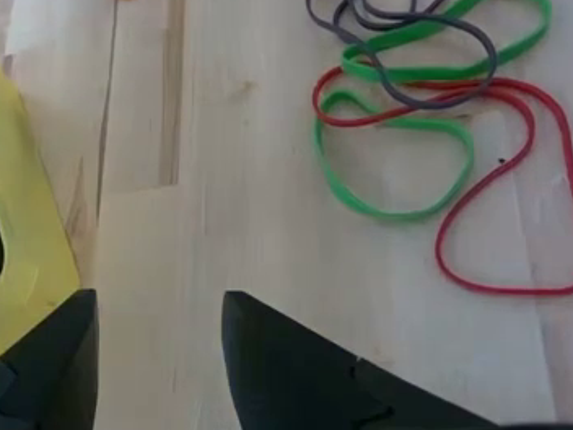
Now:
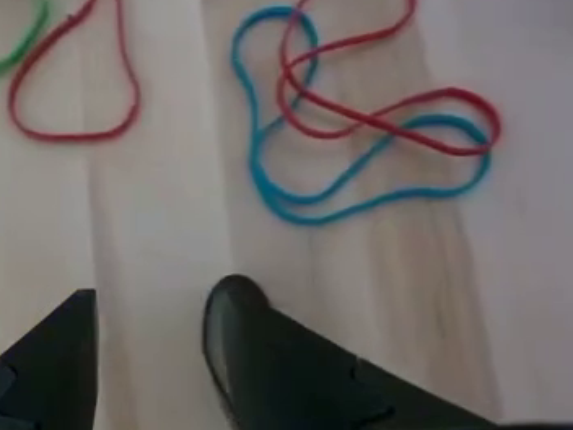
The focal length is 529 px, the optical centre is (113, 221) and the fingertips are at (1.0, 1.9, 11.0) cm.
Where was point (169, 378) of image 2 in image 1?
out of view
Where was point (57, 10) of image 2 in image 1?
[487, 155]
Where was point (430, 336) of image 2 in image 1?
out of view
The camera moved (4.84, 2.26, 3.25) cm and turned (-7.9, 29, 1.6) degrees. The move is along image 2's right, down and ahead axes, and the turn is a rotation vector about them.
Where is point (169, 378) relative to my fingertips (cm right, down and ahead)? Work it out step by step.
Match in image 1: out of view, so can't triangulate
Estimated depth: about 17.1 cm
Right of the camera = (x - centre x) * depth / focal length = (169 - 113) * 17.1 / 529 = 1.8 cm
Down from the camera = (y - centre y) * depth / focal length = (378 - 221) * 17.1 / 529 = 5.1 cm
Offset = (right, down, depth) - fingertips = (1.8, 5.1, 17.1) - (1.0, 1.9, 11.0) = (0.8, 3.2, 6.1) cm
Between the fingers? no
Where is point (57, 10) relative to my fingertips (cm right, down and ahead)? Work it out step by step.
Match in image 1: (487, 155)
Lens distortion: small
With the camera's turn undone = (487, 155) rotated by (7.9, -29, -1.6) degrees = (173, 91)
Shift in x = 173 - 57 = 116 px
Pixels from centre = 173 - 113 = 60 px
Depth = (focal length * move right - pixels from centre * move ahead) / shift = (529 * 4.84 - 60 * 3.25) / 116 = (2560.36 - 195) / 116 = 2365.36 / 116 = 20.4 cm
Right of the camera = (x - centre x) * depth / focal length = (57 - 113) * 20.4 / 529 = -2.2 cm
Down from the camera = (y - centre y) * depth / focal length = (10 - 221) * 20.4 / 529 = -8.1 cm
Offset = (right, down, depth) - fingertips = (-2.2, -8.1, 20.4) - (1.0, 1.9, 11.0) = (-3.2, -10.0, 9.4) cm
Between the fingers? no
